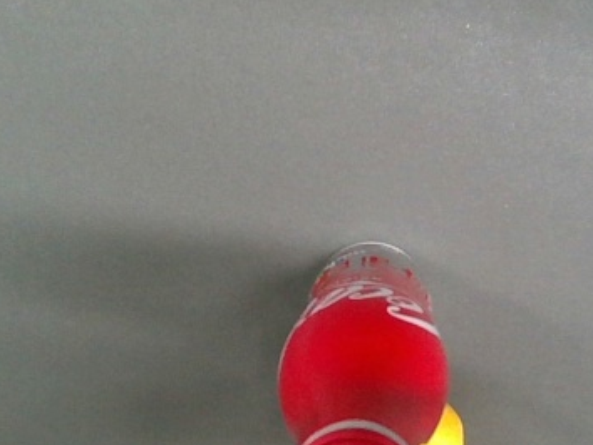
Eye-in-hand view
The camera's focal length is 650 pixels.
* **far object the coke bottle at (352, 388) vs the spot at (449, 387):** spot at (449, 387)
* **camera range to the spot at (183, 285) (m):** 0.30
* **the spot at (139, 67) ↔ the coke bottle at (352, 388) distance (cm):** 19
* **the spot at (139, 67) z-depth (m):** 0.29
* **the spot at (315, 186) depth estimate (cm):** 29
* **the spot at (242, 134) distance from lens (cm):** 29
